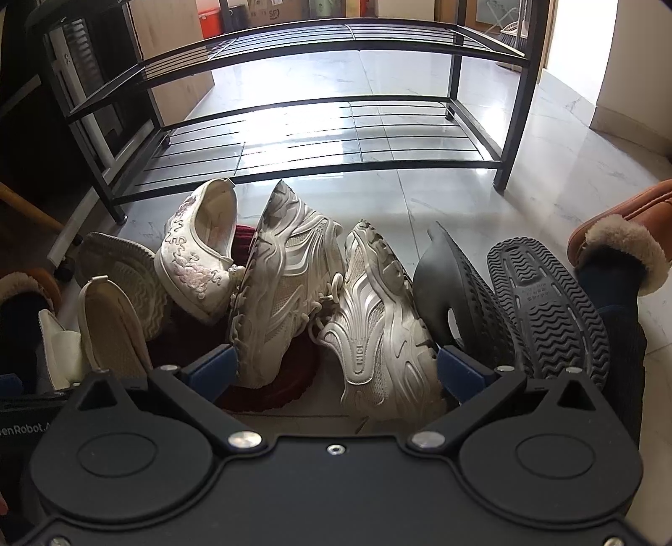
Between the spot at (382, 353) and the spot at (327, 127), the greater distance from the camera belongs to the spot at (327, 127).
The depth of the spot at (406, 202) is 51.0 centimeters.
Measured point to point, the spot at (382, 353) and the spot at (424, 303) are 5.9 centimeters apart.
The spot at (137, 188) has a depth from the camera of 60.3 centimeters.
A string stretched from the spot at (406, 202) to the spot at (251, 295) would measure 34.9 centimeters.
